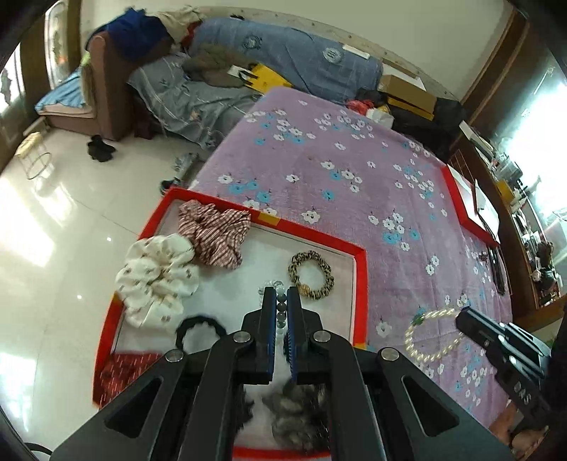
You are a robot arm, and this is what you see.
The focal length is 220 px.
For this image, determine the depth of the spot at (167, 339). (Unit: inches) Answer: 7.0 in
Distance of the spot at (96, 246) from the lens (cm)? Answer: 88.5 cm
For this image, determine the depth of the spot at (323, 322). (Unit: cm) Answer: 23.7 cm
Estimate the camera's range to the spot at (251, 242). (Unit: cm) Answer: 25.8 cm
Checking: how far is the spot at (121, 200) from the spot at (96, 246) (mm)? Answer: 324 mm
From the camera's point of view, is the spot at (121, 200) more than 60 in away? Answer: No
